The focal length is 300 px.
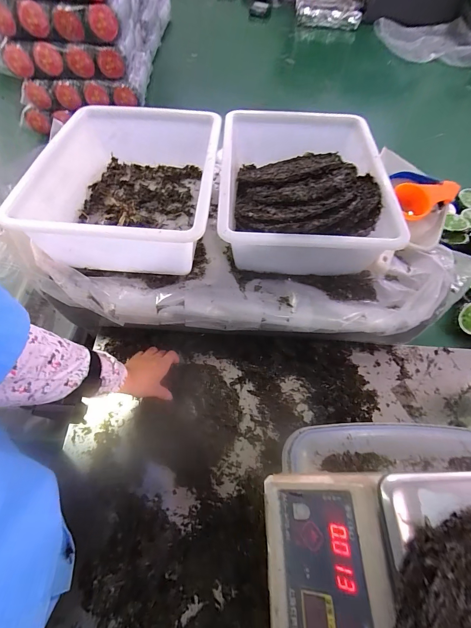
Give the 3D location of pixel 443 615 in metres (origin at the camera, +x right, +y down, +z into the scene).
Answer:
(0.146, 0.213, 0.208)

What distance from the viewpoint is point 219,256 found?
523 millimetres

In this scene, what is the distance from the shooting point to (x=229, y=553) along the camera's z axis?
18.38 inches

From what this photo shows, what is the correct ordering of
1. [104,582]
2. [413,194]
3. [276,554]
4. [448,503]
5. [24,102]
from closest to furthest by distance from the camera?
[448,503] → [276,554] → [104,582] → [413,194] → [24,102]

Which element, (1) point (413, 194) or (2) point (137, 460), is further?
(1) point (413, 194)

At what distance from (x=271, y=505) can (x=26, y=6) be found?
2.551m

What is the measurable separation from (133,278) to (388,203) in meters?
0.435

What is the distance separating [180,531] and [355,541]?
315mm

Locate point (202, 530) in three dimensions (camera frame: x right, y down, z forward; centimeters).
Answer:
(-5.3, 35.3, 48.1)

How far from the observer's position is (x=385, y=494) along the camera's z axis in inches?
10.81

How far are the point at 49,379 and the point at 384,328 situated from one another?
509 millimetres

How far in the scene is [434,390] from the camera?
0.617m

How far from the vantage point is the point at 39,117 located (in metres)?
2.026

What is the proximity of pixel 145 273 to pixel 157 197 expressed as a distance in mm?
192

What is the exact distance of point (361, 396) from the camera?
58.4 cm

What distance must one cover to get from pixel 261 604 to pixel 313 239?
54.0 cm

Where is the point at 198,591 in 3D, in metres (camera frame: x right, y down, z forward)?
(-0.056, 0.419, 0.445)

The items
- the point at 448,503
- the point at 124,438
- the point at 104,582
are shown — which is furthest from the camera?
the point at 124,438

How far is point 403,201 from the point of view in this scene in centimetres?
61.9

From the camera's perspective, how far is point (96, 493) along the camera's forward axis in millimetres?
504

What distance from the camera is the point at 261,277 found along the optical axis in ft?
1.708

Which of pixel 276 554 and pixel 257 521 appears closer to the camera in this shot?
pixel 276 554

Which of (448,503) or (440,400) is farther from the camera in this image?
(440,400)
